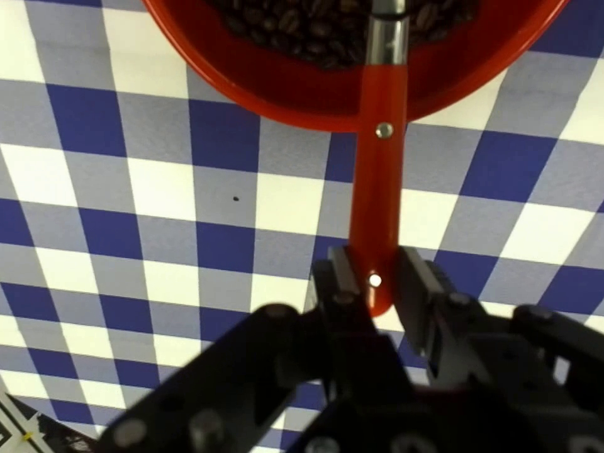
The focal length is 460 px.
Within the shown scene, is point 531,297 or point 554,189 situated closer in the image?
point 554,189

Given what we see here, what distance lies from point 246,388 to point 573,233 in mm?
270

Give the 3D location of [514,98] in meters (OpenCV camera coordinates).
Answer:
(0.109, -0.066, 0.243)

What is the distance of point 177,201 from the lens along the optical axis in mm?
301

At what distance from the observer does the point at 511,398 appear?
0.289 feet

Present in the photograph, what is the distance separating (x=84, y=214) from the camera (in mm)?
315

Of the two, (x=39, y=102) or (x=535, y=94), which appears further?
(x=39, y=102)

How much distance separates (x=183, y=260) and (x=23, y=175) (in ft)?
0.389

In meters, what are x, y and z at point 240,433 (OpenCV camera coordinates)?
(-0.013, 0.043, 0.095)

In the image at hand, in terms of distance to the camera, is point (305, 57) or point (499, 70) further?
point (305, 57)

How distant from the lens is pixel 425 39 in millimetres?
203

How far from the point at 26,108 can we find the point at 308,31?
176mm

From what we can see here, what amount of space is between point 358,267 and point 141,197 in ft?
0.628

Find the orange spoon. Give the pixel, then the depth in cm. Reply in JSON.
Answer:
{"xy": [380, 170], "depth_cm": 15.4}

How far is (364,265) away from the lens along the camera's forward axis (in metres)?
0.163

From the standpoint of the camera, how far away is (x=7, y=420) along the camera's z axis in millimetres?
1548

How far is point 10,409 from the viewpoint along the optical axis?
154.5 centimetres

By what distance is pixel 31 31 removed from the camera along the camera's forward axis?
0.777 feet
